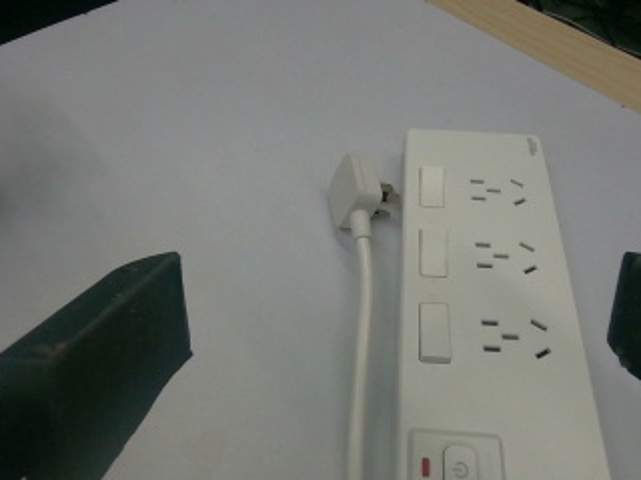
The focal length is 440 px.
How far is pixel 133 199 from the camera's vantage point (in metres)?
0.292

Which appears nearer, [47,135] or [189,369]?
[189,369]

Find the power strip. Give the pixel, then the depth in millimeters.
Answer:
(493,321), 201 millimeters

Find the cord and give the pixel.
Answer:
(363, 339)

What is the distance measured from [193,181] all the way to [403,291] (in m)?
0.163

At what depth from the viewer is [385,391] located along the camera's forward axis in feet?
0.695

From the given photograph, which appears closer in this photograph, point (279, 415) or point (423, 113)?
point (279, 415)

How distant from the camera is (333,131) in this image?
314 mm

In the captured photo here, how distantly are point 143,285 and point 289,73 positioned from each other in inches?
12.26

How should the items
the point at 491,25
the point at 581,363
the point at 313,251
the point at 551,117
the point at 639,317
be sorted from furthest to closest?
1. the point at 491,25
2. the point at 551,117
3. the point at 313,251
4. the point at 581,363
5. the point at 639,317

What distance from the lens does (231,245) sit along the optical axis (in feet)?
0.875

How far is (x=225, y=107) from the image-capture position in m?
0.336

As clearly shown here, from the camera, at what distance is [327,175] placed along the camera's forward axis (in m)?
0.291

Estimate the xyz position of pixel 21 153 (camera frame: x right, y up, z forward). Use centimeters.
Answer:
(-21.0, 6.1, 32.3)

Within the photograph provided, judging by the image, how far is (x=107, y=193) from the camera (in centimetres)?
29.6

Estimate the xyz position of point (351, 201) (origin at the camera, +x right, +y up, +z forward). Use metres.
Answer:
(0.018, 0.022, 0.243)

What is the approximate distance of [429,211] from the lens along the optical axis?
23.9cm

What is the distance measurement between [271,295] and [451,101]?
20.2 cm

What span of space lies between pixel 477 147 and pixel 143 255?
213 millimetres
